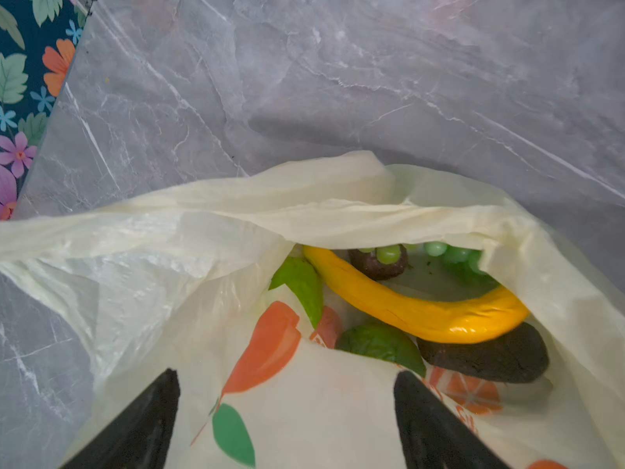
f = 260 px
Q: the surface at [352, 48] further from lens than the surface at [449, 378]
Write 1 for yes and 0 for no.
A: 1
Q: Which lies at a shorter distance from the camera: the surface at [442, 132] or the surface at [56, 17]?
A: the surface at [442, 132]
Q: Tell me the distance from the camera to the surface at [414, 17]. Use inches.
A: 13.6 inches
